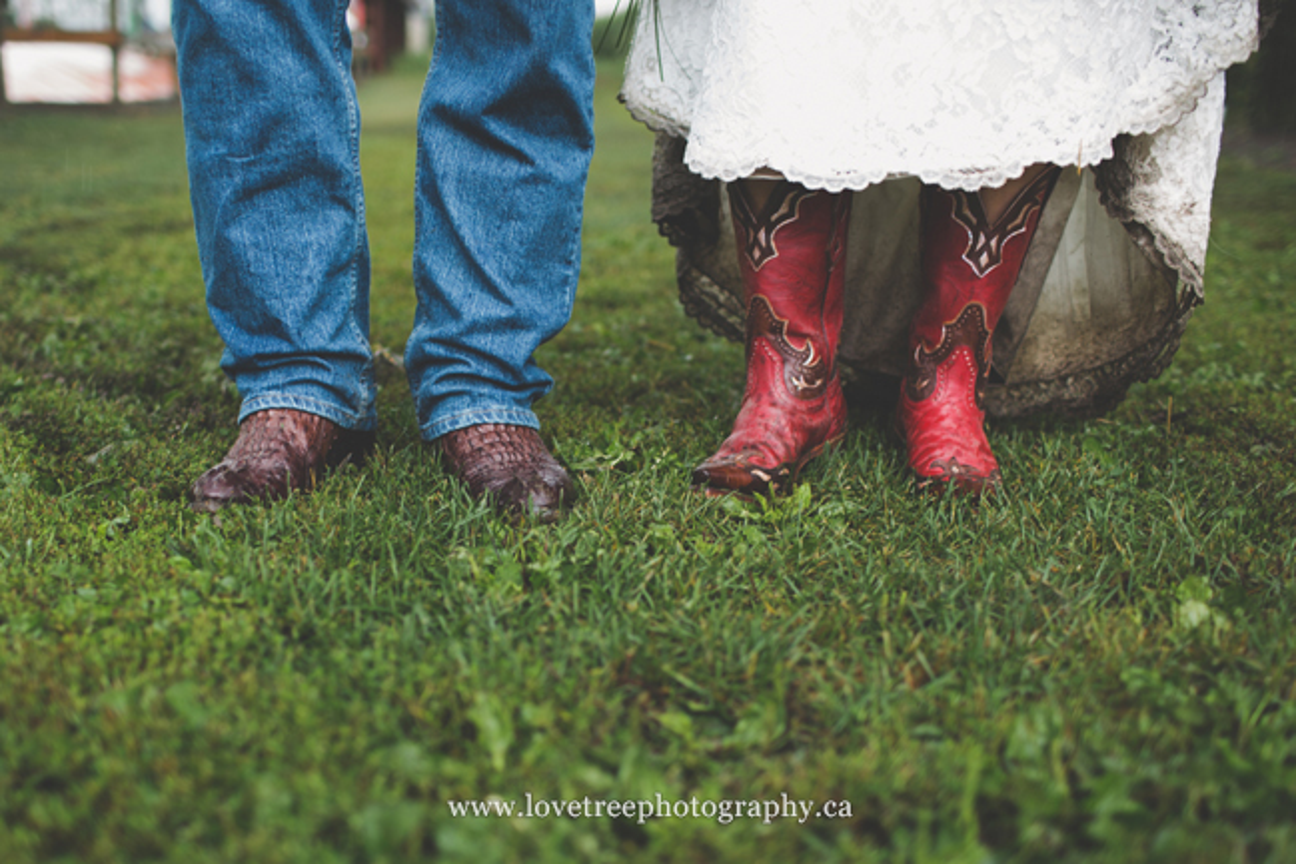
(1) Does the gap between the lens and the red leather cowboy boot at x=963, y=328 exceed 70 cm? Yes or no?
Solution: Yes.
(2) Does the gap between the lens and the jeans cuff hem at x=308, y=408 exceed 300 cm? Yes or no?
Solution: No.
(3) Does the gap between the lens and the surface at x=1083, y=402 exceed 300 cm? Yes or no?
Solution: No.
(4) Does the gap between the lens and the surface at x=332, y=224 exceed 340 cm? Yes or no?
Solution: No.
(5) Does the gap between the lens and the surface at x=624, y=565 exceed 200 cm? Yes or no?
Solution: No.
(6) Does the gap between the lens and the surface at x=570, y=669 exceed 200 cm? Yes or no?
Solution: No.
